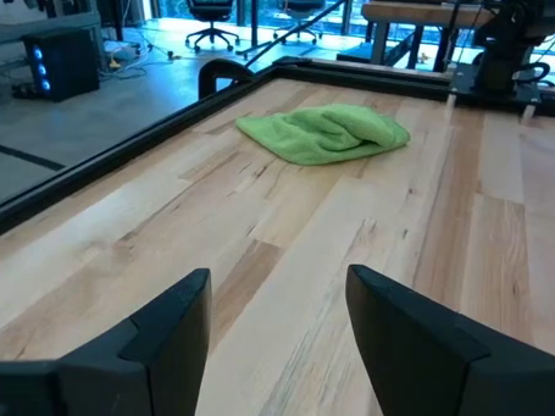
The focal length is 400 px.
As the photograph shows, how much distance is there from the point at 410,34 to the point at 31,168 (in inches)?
100.96

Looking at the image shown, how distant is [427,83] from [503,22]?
141 millimetres

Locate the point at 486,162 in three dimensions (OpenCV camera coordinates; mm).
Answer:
(243, -53, 487)

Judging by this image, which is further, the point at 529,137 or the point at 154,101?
the point at 154,101

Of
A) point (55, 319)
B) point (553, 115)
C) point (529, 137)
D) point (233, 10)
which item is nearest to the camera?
point (55, 319)

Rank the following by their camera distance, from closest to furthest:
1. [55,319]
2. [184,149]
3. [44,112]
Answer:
[55,319] → [184,149] → [44,112]

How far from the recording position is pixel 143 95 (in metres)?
3.257

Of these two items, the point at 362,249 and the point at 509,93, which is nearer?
the point at 362,249

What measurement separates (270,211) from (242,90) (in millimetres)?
352

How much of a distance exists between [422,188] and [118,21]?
4802mm

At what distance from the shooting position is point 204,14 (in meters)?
4.578

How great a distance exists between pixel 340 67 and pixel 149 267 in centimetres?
60.3

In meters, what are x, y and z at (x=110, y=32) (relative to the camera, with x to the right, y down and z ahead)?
(-1.985, -2.083, 4.528)

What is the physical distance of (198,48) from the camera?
4.582 metres

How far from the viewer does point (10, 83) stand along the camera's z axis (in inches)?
126.23

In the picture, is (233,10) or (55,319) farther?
(233,10)

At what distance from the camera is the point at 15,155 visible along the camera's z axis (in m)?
2.260

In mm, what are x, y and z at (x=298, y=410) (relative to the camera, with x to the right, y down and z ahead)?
(11, 110, 214)

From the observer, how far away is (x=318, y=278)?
30.3cm

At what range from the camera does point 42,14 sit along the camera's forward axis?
3336mm

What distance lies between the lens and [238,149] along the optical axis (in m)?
0.490

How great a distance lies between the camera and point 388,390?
0.279ft

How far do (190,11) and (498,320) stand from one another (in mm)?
5043
